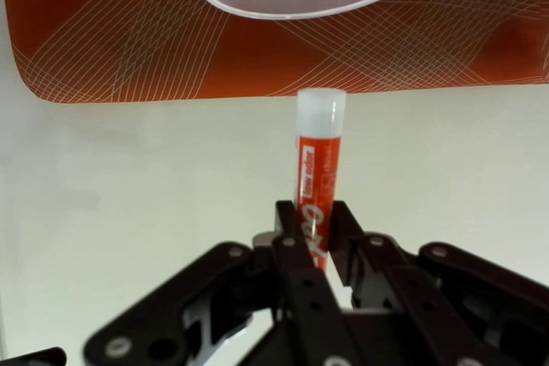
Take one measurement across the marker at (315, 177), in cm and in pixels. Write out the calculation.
Actual size ≈ 1.5 cm
Endpoints: (297, 176), (336, 180)
Size in the image = √((336 - 297)² + (180 - 176)²) = 39 px
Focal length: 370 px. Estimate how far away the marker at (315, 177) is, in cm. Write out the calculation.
Distance = focal length × actual size / size in the image = 370 × 1.5 / 39 = 14.2 cm
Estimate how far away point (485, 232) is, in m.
1.198
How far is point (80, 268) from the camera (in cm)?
101.5
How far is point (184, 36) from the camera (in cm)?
83.0
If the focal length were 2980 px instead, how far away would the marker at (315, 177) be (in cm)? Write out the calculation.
Distance = focal length × actual size / size in the image = 2980 × 1.5 / 39 = 114.6 cm
